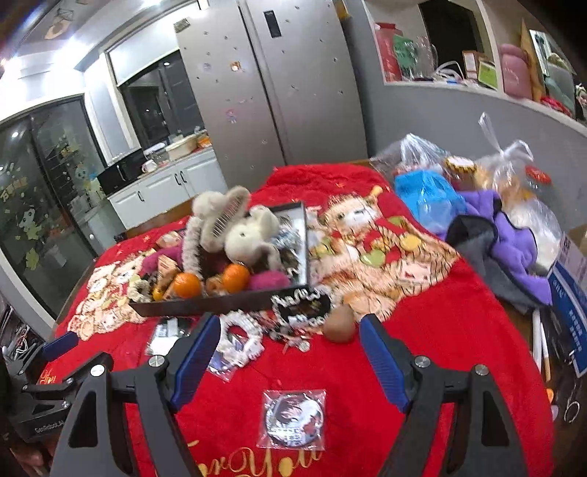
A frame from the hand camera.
The camera is separated from pixel <240, 313> by 0.27 m.
Of pixel <467, 325> and pixel <342, 242>, the camera is farther from pixel <342, 242>.
Between pixel <240, 313> and pixel <297, 214>, the distance is 0.22 m.
From the camera's viewpoint, the closer of pixel <197, 151> and pixel <226, 134> is pixel <226, 134>.
From the viewpoint of this photo, pixel <328, 251> is 0.34 m away.
From pixel <342, 242> to pixel <197, 151> it is 1.68 m.
